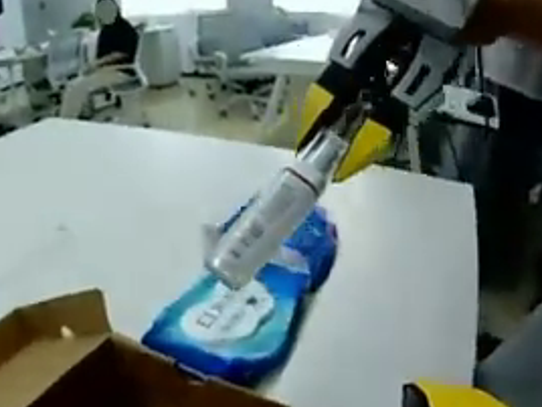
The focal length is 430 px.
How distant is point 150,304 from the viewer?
1.539 feet

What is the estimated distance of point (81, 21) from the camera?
4.297 m

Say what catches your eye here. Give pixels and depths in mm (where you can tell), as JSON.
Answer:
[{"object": "white table", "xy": [27, 207], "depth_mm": 659}, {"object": "soft blue wipes pack", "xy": [239, 308], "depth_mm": 422}, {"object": "clear bottle", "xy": [265, 217]}]

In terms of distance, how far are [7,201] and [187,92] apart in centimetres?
419.3

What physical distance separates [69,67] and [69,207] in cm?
354.4

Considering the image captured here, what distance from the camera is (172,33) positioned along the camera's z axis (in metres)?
4.776

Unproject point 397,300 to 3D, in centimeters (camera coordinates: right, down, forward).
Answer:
(15.6, 11.5, 49.4)

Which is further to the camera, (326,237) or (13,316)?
(326,237)

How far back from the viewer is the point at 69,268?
0.518 meters

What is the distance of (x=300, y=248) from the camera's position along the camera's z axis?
1.634ft

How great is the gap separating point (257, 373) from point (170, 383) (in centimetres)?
11.4

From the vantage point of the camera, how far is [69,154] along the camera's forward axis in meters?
0.893

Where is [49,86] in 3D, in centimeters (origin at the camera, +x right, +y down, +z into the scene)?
(-215.9, -119.1, 372.7)

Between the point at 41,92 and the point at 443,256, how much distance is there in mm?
4221

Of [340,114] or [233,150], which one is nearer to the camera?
[340,114]

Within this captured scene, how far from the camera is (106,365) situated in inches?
11.65

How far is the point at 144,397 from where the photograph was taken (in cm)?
31.9

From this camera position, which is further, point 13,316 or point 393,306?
point 393,306
